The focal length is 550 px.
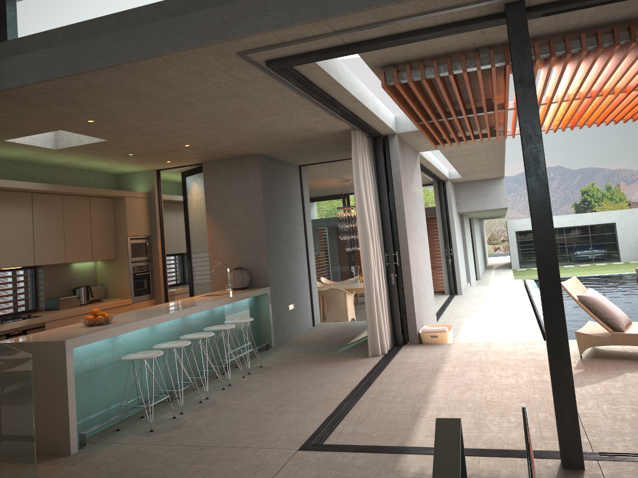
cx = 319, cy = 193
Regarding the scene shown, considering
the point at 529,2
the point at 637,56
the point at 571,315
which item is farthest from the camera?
the point at 571,315

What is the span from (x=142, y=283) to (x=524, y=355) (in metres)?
5.70

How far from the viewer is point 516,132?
7.93 metres

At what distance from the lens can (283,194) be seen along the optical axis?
30.5 ft

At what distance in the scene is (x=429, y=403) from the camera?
4929mm

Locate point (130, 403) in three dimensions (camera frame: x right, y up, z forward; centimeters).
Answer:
(-183, -204, 535)

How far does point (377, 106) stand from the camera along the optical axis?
22.1 feet

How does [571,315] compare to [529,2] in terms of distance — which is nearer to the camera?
[529,2]

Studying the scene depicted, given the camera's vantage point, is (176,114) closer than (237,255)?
Yes

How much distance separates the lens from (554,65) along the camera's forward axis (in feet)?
16.9

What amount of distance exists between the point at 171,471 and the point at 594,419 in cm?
315

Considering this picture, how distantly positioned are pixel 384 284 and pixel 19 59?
5.12m

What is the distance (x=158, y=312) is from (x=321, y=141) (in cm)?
338

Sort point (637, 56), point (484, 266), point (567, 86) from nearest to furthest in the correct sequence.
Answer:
point (637, 56) → point (567, 86) → point (484, 266)

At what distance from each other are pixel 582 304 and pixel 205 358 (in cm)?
442

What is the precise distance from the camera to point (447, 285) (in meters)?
15.5

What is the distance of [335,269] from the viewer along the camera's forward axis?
17.4m

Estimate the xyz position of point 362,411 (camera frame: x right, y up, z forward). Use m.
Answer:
(0.38, -1.94, 4.87)

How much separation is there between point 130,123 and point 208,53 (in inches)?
88.2

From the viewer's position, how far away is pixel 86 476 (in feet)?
12.8

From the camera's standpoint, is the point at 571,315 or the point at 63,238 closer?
the point at 63,238

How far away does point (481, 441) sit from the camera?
394 cm

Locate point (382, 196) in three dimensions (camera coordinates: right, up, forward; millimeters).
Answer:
(893, -49, 7702)
